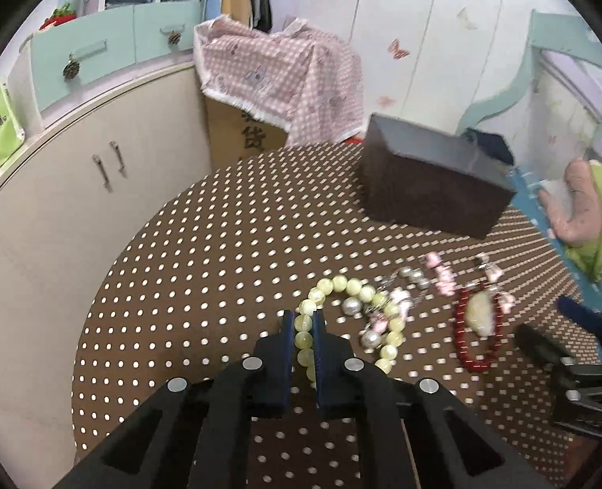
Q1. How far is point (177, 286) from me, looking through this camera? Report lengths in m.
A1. 0.149 m

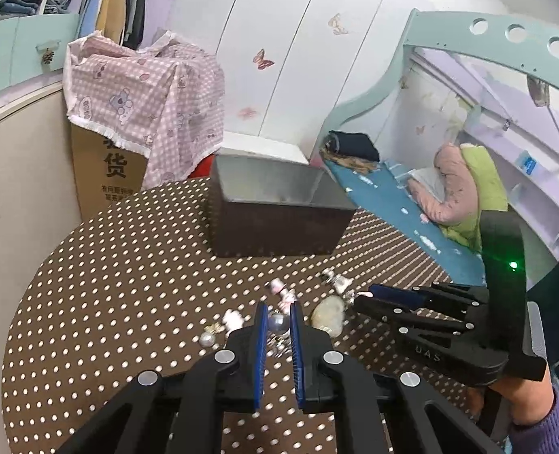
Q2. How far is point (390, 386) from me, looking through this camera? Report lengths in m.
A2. 0.062 m

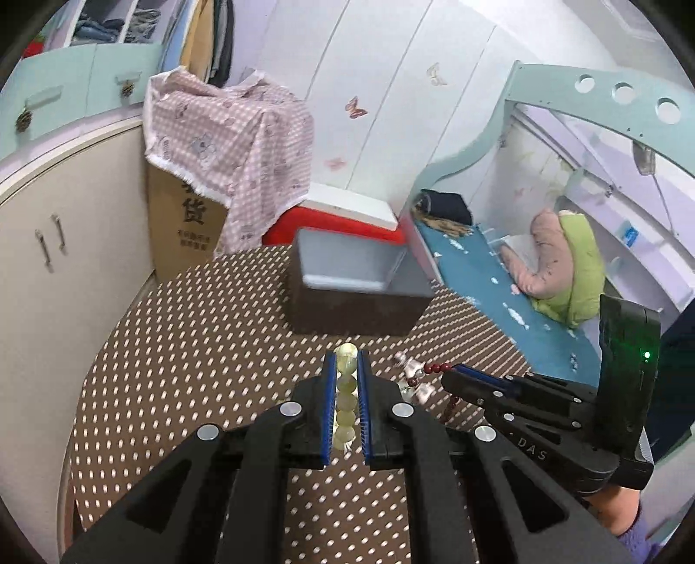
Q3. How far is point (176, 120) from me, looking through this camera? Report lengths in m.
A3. 0.591 m

